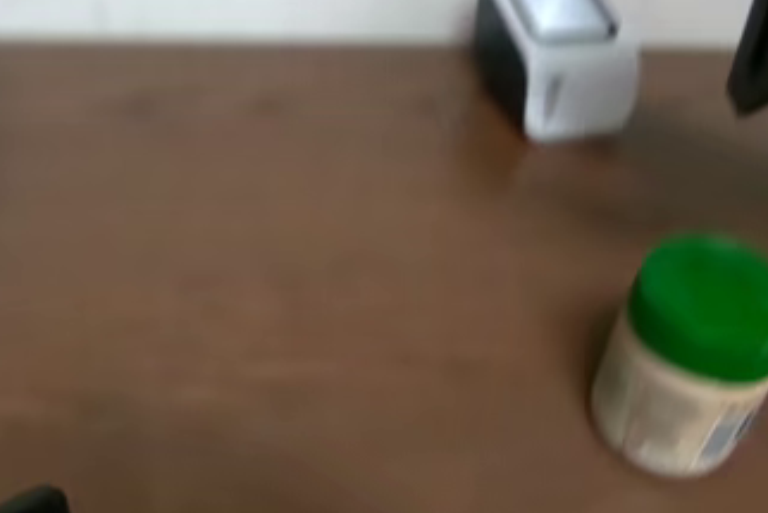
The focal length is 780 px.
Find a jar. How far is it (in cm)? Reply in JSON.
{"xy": [709, 320], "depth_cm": 28.7}
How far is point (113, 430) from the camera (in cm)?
31.4
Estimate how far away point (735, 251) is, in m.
0.32
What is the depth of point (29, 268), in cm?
37.8
